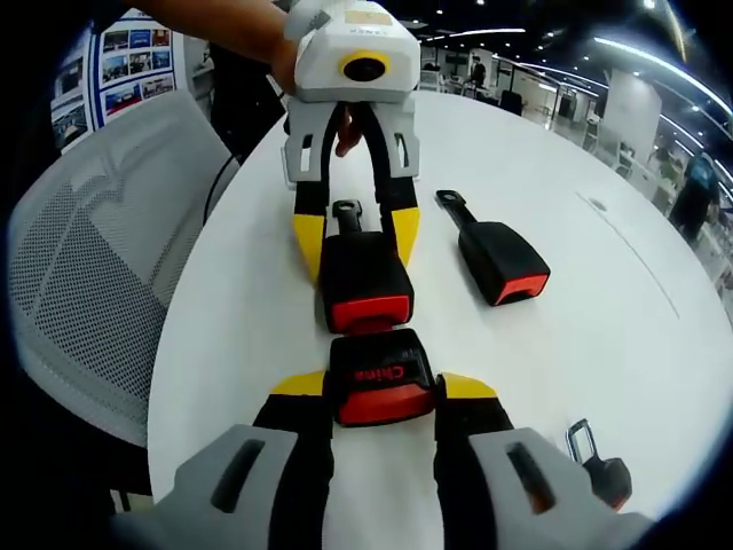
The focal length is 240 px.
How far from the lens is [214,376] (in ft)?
0.399

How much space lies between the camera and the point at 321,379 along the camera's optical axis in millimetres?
95

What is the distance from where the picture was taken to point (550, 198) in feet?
0.972

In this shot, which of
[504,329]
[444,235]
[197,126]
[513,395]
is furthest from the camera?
[197,126]

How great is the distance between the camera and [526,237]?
22.1cm

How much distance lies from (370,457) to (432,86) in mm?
4493

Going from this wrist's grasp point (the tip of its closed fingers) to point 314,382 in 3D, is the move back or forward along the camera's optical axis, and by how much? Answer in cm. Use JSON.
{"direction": "back", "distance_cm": 3.2}

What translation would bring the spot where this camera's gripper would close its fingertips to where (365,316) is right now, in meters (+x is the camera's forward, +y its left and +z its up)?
(0.007, 0.008, 0.036)

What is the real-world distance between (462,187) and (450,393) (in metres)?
0.274

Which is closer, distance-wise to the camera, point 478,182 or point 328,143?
point 328,143

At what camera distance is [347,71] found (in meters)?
0.104

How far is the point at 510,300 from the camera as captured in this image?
0.159m

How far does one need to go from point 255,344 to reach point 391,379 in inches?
3.70

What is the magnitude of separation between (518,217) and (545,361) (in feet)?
0.605

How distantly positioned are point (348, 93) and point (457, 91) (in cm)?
518.0

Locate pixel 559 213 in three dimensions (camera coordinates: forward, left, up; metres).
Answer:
(0.266, -0.266, 0.081)

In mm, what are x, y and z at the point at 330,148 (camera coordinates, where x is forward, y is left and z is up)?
(157, 31, 88)

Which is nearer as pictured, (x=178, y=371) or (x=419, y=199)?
(x=178, y=371)

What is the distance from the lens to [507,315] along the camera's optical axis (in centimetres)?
15.6

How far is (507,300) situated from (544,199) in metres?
0.244

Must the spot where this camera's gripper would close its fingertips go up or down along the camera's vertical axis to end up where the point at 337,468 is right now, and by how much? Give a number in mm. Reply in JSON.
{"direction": "down", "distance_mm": 38}

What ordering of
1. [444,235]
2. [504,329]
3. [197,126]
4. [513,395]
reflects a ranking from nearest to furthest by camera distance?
[513,395] < [504,329] < [444,235] < [197,126]

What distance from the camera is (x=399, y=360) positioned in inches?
4.33

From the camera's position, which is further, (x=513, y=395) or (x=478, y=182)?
(x=478, y=182)

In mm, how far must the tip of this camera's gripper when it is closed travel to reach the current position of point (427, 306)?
63

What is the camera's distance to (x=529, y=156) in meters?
0.425

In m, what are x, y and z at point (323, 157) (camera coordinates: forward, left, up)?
(0.150, 0.034, 0.077)
